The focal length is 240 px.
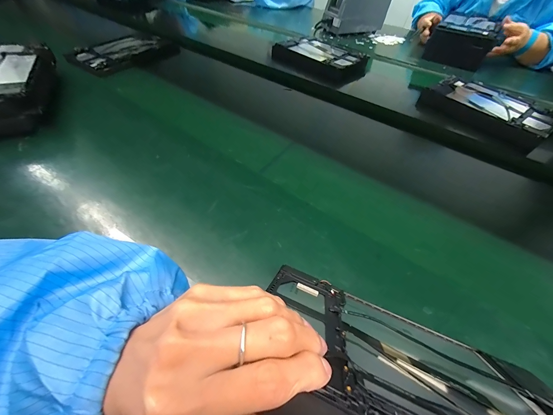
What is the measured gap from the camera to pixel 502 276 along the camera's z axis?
1.036 ft

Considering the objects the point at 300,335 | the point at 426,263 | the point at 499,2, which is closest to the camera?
the point at 300,335

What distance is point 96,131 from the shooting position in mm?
648

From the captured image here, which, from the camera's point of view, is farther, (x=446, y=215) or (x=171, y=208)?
(x=446, y=215)

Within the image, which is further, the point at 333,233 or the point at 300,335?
the point at 333,233

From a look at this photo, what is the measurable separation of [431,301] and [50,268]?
0.341 metres

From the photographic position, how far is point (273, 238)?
305mm

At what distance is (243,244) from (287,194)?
0.108m

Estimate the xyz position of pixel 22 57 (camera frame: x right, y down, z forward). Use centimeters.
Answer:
(-52.4, -31.0, 49.0)

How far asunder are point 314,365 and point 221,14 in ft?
5.104

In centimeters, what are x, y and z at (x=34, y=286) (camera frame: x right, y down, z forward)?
(-14.7, 4.8, 14.4)

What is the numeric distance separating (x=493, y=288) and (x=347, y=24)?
0.921 m

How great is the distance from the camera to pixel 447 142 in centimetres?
97.3

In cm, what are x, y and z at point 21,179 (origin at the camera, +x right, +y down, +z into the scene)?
(-37.6, -4.2, 35.0)

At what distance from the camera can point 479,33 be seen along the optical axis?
65.0cm

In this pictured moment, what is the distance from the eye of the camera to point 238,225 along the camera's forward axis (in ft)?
1.014

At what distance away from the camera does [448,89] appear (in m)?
0.565

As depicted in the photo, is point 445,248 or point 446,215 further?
point 446,215

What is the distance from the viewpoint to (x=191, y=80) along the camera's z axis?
0.868 m

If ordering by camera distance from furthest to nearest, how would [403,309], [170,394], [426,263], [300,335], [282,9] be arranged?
1. [282,9]
2. [426,263]
3. [403,309]
4. [300,335]
5. [170,394]

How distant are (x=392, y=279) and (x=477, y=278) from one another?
12.5 centimetres

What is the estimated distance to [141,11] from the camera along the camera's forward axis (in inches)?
51.47

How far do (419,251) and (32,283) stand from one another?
375mm
